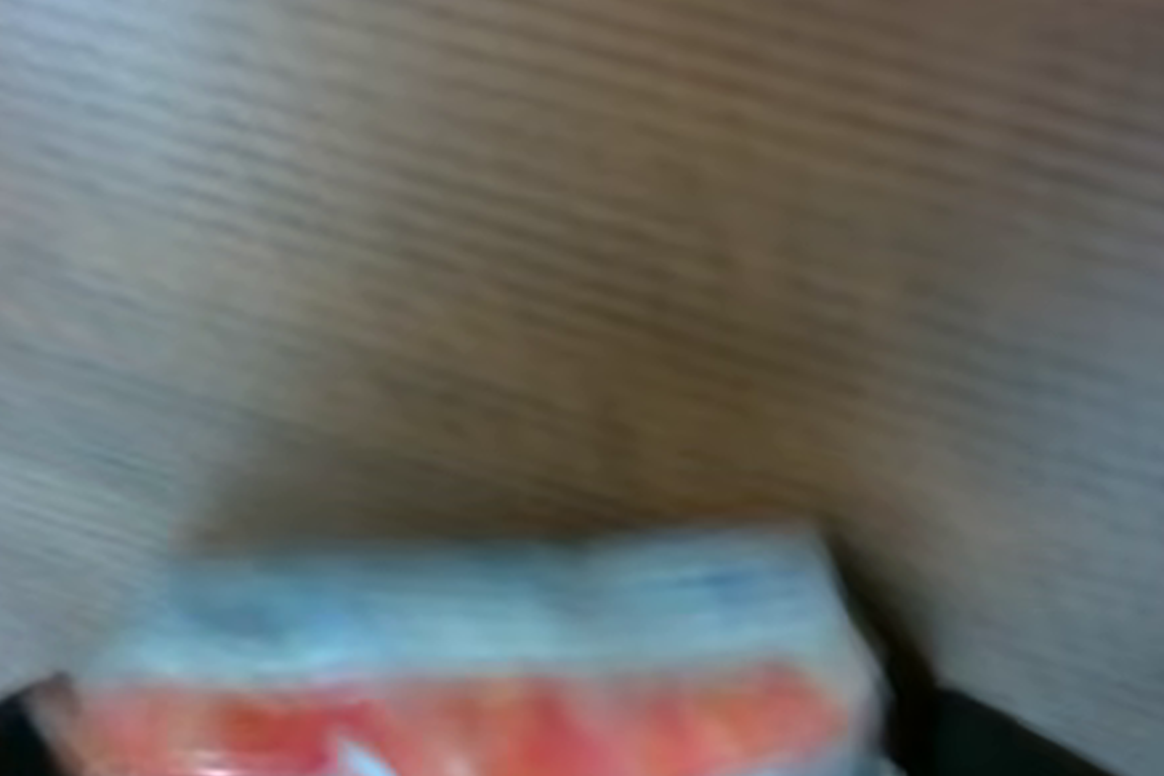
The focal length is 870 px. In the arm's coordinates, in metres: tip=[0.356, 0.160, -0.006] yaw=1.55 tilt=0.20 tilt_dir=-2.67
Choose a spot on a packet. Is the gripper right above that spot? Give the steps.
Packet: at (469, 734)
Where the gripper would land: (498, 725)
Gap right in the image: about 0.000 m
Gap up in the image: about 0.012 m
Image right, in the arm's axes = (cos(yaw), sin(yaw)) = (cos(1.55), sin(1.55)) = (0.021, 1.000)
Image up, in the arm's axes = (-sin(yaw), cos(yaw)) = (-1.000, 0.021)
Move = gap right * image right + gap up * image up = 0.000 * (0.021, 1.000) + 0.012 * (-1.000, 0.021) = (-0.012, 0.000) m
Target = tip + move = (0.356, 0.160) + (-0.012, 0.000) = (0.344, 0.160) m
Distance to move = sqrt((-0.012)^2 + 0.000^2) = 0.012 m
Lined up (within 0.02 m)? 0.012 < 0.02, so yes
